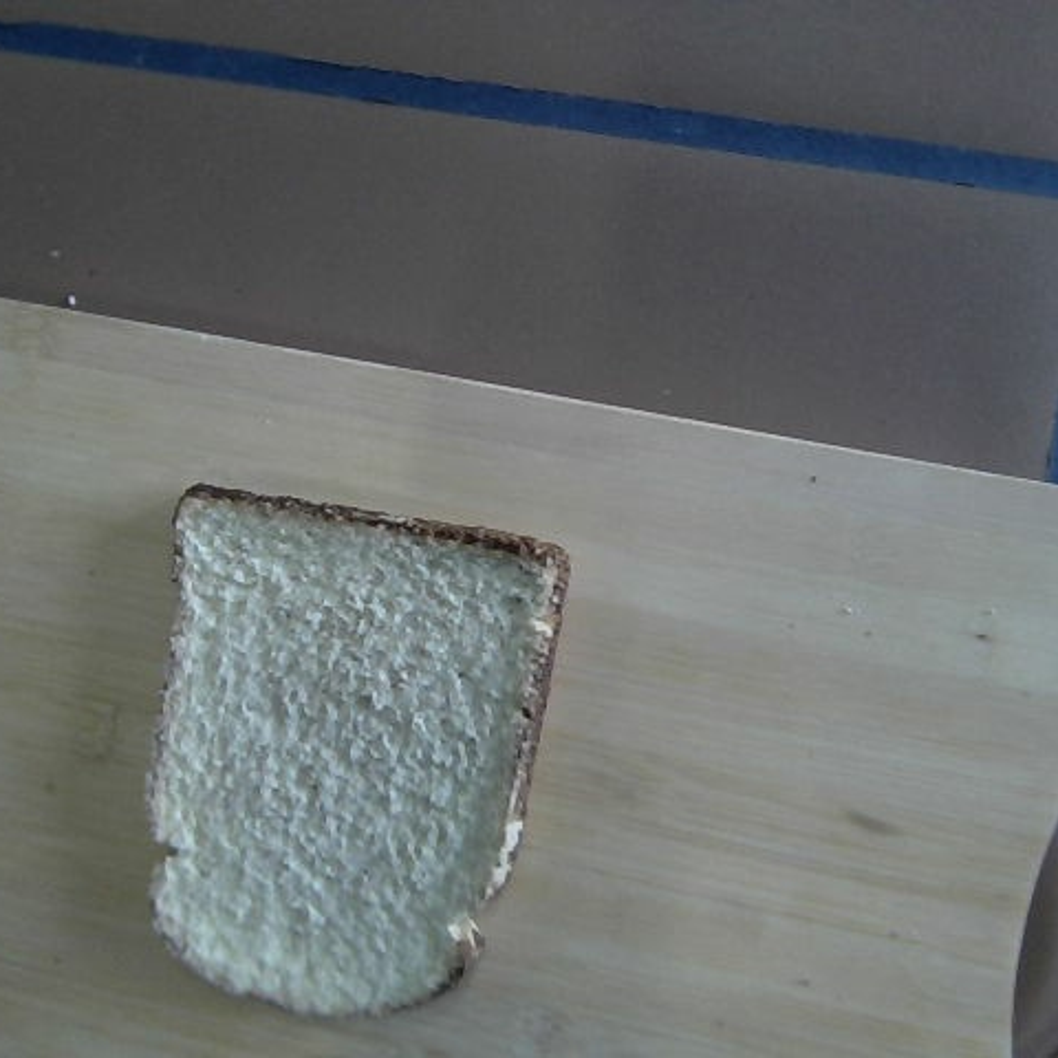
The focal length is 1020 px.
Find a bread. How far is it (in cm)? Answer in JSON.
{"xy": [355, 695], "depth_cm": 29.5}
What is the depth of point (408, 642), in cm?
29.2
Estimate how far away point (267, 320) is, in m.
0.310
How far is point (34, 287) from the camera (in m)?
0.317
